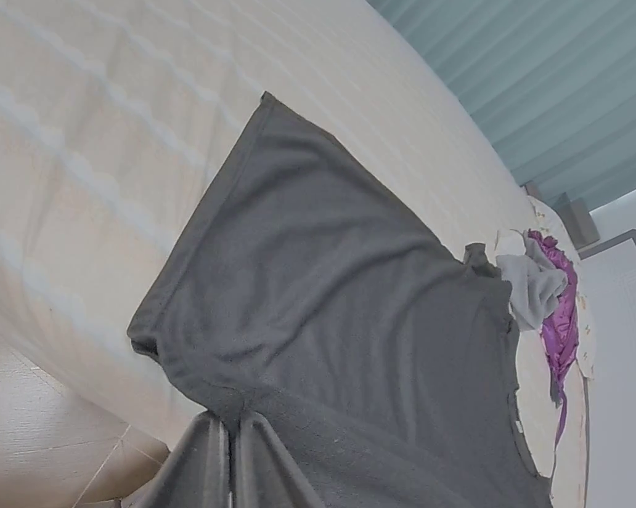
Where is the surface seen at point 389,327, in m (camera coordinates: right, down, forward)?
(0.074, 0.073, 0.328)

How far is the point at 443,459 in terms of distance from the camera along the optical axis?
0.320 metres

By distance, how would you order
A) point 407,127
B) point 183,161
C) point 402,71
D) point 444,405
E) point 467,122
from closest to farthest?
point 183,161 → point 444,405 → point 407,127 → point 402,71 → point 467,122

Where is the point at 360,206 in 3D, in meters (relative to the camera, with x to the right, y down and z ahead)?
(0.048, -0.053, 0.369)

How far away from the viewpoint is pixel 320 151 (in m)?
0.351

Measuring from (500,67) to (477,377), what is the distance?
1.561 metres

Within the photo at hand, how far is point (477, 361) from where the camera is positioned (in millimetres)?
448

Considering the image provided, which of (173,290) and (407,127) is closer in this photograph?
(173,290)

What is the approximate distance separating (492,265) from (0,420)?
907 mm

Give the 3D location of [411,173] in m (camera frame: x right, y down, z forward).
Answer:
(0.158, -0.130, 0.533)

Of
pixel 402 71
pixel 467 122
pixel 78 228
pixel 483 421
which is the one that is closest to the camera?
pixel 78 228

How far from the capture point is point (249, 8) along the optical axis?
42.6 centimetres

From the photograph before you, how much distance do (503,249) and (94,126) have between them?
2.632 feet

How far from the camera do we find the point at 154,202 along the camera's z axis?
0.206 meters

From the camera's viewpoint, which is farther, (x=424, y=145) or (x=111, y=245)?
(x=424, y=145)

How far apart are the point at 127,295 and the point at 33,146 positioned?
0.409 feet

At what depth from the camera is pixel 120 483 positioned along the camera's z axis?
414 millimetres

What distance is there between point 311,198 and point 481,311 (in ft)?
1.202

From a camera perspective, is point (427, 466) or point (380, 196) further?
point (380, 196)

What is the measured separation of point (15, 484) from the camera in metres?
0.288

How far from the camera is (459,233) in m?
0.581

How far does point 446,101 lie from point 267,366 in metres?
1.165

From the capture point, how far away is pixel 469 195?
729 millimetres
